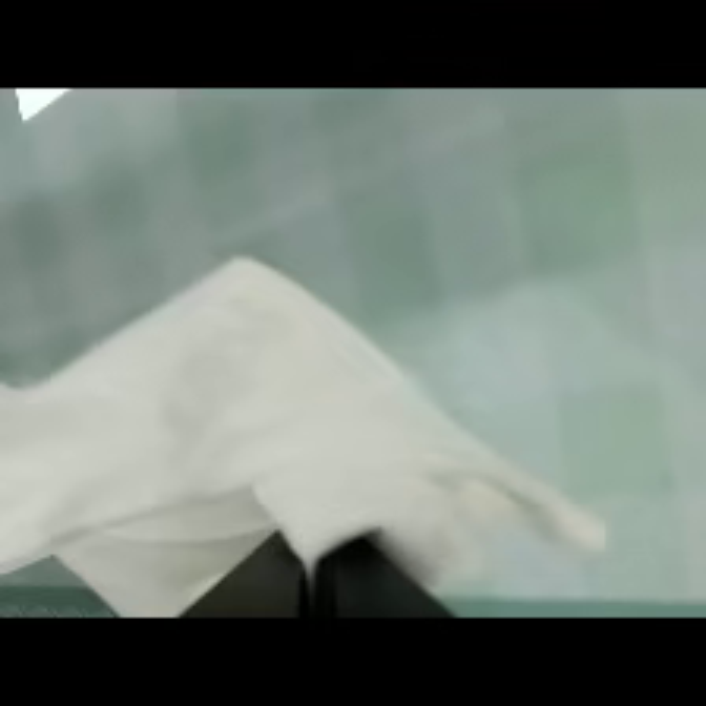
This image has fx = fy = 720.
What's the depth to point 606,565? It's roughly 27.3 cm from the lens.
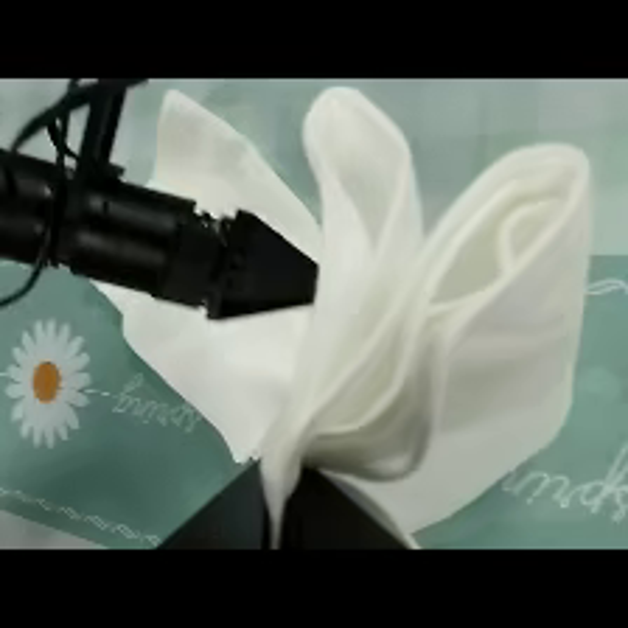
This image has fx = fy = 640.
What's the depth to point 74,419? It's roughly 55.7 cm from the lens.
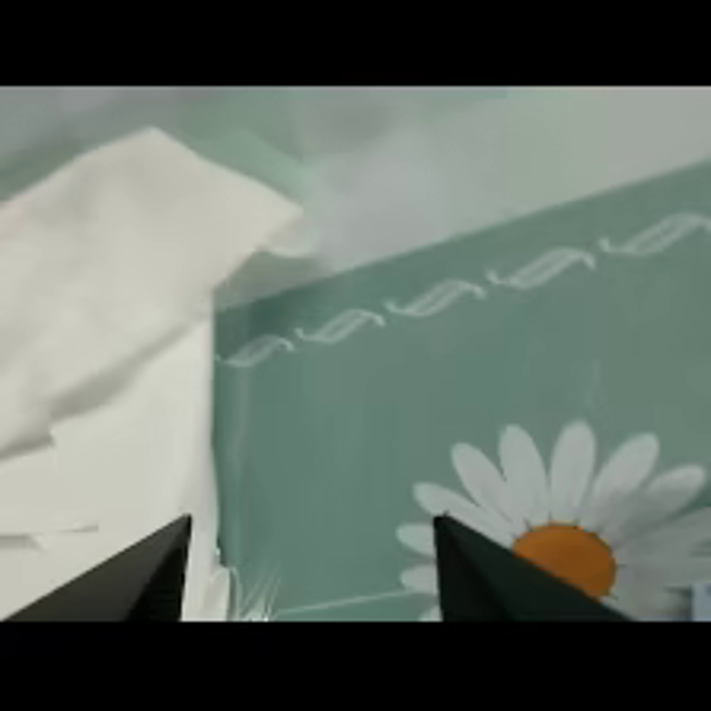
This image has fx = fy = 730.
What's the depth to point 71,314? It's roughly 29.7 cm from the lens.
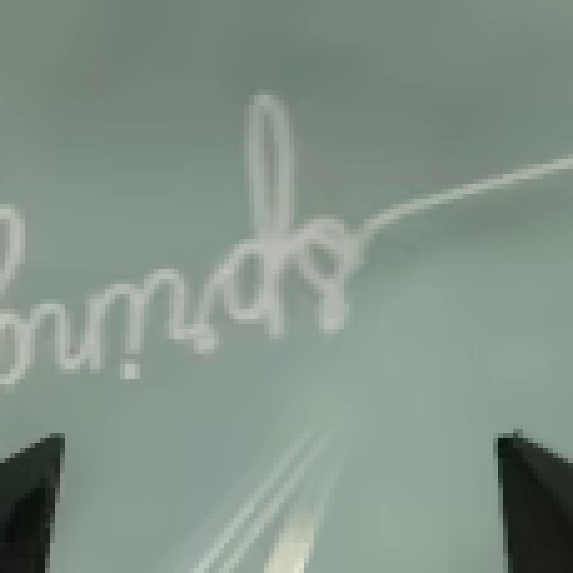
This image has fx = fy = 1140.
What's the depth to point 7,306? It's roughly 24.2 cm from the lens.
